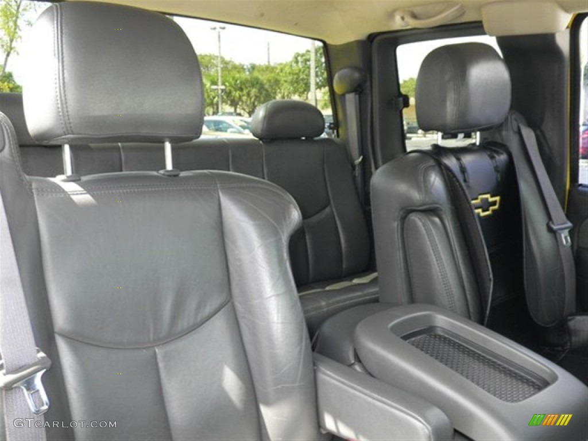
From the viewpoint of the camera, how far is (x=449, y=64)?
201 centimetres

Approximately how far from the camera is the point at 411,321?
5.16 ft

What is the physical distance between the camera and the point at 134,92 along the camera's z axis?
121 centimetres

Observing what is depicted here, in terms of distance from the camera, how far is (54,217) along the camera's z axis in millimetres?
1150

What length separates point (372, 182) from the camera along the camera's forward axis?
2.06 meters

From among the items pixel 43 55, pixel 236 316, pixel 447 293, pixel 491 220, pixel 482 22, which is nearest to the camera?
pixel 43 55

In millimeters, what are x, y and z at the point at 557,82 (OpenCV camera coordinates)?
(1191, -621, 2625)

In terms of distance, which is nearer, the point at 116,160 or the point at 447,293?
the point at 447,293

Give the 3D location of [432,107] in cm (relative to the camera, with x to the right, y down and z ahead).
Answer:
(49, -40, 207)

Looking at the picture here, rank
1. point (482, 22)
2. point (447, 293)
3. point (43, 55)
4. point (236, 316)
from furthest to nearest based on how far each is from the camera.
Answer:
point (482, 22)
point (447, 293)
point (236, 316)
point (43, 55)

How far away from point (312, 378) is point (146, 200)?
563mm

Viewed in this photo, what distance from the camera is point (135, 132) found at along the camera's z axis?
4.08ft

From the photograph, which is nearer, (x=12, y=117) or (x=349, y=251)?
(x=12, y=117)

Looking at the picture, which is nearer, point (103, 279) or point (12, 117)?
point (103, 279)

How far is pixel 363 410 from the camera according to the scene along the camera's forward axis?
1246 millimetres

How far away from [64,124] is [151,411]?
0.61 m

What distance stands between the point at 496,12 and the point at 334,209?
1.18 metres

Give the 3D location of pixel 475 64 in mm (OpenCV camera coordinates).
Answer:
(630, -544, 2023)

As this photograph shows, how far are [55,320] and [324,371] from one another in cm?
61

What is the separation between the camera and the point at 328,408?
1354 millimetres

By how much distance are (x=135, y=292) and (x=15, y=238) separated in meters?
0.26

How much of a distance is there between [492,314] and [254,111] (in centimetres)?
145

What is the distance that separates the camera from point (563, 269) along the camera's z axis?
7.98ft
